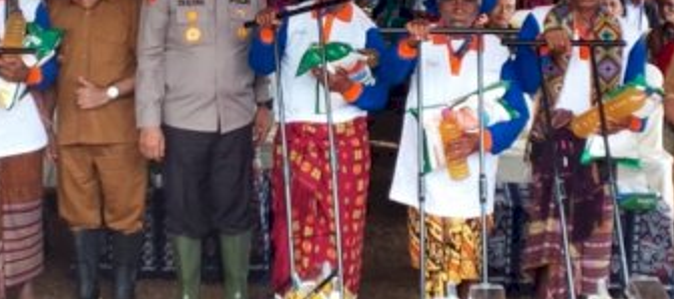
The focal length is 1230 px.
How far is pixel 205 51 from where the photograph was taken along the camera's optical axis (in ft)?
15.2

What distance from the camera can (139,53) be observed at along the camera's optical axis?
15.2ft

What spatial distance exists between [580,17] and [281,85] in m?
1.12

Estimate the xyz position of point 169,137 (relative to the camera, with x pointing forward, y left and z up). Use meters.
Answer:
(4.76, 0.65, 0.05)

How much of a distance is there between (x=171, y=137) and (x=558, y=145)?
1.47 m

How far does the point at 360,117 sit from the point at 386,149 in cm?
272

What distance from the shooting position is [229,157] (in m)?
4.80

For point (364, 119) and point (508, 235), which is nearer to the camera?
point (364, 119)

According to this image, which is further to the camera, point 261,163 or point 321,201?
point 261,163

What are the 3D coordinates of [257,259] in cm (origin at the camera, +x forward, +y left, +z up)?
(570, 37, -51)

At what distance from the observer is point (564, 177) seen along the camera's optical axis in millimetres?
4512

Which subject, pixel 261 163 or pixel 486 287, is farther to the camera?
pixel 261 163

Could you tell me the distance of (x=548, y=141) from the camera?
4460 mm

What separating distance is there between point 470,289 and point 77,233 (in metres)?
1.78

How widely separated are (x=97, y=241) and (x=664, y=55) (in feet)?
10.9

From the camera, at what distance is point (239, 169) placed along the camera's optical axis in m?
4.83

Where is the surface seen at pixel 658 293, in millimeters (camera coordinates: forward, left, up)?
(4073, -1049, -469)

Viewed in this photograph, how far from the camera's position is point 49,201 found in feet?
20.4

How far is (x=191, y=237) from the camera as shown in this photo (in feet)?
16.1

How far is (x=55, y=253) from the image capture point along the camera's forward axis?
19.3 ft

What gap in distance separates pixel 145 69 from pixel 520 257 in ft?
6.29
